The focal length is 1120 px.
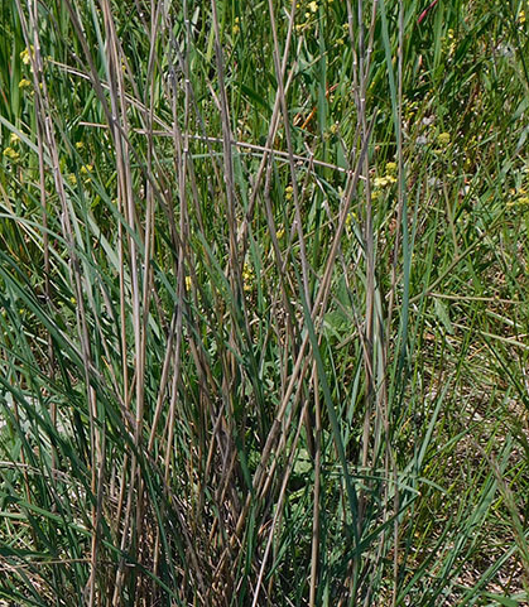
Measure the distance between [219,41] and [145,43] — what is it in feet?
4.87

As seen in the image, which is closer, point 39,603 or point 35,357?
point 39,603

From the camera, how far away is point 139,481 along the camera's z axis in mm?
1271

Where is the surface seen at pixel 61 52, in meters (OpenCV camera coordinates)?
(-0.43, -0.53, 2.43)

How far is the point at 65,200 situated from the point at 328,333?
654mm

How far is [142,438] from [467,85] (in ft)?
5.63

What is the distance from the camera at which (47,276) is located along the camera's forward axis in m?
1.39

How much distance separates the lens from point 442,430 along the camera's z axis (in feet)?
6.32

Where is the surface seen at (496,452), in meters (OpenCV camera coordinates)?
(0.39, 0.25, 1.92)

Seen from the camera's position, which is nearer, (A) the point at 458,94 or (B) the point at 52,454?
(B) the point at 52,454

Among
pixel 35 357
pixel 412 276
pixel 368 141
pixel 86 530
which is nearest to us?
pixel 368 141

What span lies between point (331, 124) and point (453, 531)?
1.04m

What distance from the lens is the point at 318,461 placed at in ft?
4.00

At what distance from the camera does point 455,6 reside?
8.90 feet

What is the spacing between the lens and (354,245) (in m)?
1.88

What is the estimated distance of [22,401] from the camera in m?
1.29

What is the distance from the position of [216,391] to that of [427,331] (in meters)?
0.93

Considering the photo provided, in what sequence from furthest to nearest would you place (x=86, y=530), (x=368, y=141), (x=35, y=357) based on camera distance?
(x=35, y=357), (x=86, y=530), (x=368, y=141)

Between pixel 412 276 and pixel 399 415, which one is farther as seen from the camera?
pixel 412 276

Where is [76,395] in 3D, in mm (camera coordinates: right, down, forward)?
(-236, 115, 1392)

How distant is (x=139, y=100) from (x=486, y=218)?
115 centimetres

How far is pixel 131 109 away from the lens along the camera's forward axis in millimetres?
2168

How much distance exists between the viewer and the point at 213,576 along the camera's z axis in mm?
1342
